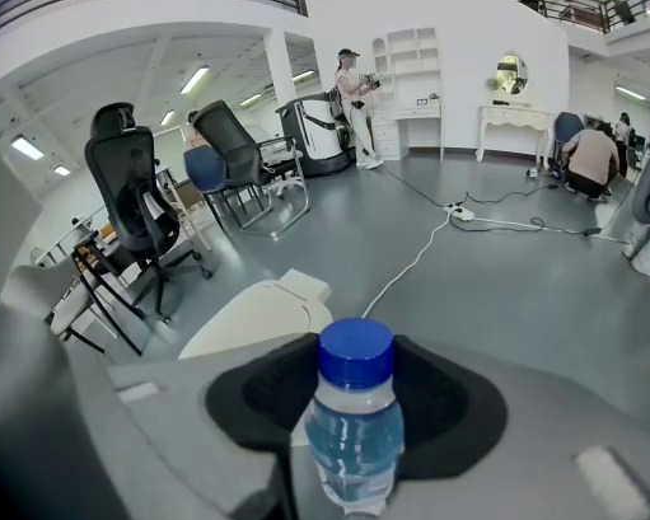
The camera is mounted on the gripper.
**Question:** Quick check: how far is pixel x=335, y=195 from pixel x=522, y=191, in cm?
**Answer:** 180.2

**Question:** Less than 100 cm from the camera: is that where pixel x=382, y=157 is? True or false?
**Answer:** False.

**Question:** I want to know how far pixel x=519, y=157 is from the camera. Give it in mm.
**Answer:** 1731

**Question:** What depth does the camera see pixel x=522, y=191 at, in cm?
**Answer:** 109.6

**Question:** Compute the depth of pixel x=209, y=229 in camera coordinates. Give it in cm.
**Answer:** 202.4

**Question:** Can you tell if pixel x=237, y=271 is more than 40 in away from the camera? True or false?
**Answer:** True.

